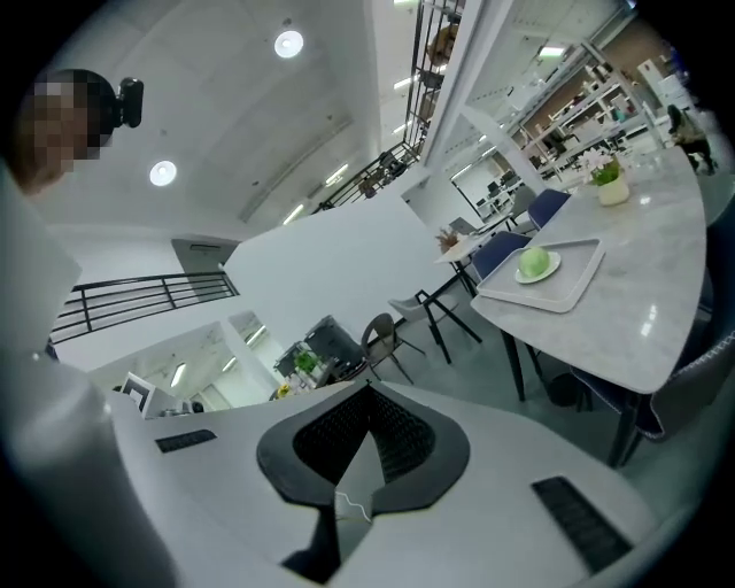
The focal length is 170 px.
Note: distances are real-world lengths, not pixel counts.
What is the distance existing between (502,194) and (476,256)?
7.136 m

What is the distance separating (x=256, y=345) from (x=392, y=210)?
19.641 feet

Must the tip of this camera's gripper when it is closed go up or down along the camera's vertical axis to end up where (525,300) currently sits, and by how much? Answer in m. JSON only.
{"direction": "up", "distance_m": 0.050}

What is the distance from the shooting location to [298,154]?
464.2cm

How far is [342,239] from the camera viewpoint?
316.5 centimetres

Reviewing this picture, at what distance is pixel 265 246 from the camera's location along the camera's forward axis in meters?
3.244

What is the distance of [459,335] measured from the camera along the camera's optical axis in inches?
67.93

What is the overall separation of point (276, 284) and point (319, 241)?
1.267 m

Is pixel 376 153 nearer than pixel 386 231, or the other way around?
pixel 386 231

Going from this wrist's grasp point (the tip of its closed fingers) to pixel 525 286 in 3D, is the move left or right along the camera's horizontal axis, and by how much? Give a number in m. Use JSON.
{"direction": "right", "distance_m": 0.463}

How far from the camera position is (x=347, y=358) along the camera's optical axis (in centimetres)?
281.4

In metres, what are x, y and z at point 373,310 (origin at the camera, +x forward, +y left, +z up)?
(3.314, -0.092, -0.219)

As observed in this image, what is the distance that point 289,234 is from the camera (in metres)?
3.191

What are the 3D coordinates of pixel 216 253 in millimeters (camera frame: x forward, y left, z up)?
(5023, 5532, 1674)

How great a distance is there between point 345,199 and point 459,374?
17.400ft

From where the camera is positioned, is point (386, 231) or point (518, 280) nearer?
point (518, 280)

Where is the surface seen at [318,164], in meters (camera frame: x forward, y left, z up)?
(5.578, 1.930, 5.170)

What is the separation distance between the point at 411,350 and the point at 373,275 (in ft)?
5.213

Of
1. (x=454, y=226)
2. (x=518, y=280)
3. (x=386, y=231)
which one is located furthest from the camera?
(x=386, y=231)

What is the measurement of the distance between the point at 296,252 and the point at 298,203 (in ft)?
16.688

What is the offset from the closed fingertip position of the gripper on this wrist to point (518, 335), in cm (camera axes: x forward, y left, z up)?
(22.1, -35.5, -3.2)

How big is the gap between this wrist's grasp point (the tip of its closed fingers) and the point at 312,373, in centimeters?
175.9

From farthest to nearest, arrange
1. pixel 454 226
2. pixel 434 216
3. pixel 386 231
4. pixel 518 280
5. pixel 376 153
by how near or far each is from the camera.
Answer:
pixel 376 153 > pixel 434 216 > pixel 386 231 > pixel 454 226 > pixel 518 280

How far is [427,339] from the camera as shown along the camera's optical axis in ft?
7.150

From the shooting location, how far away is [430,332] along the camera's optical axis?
2.287 m

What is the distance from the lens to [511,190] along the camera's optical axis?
4.281 m

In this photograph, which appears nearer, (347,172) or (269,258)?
(269,258)
